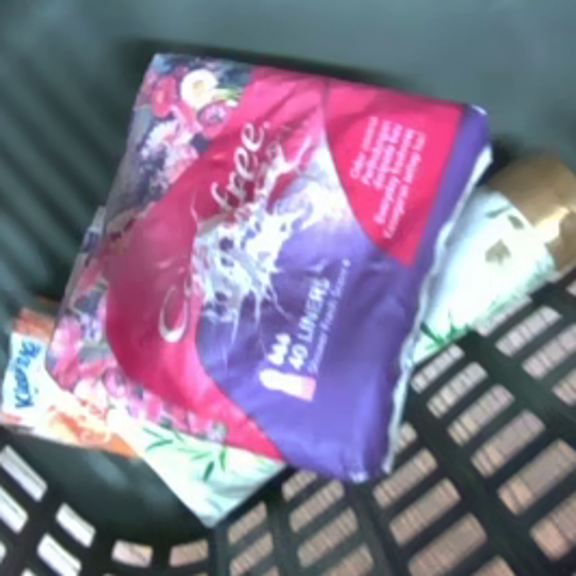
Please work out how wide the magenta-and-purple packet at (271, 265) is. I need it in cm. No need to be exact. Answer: around 12 cm
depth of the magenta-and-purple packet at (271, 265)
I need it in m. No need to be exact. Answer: around 0.23 m
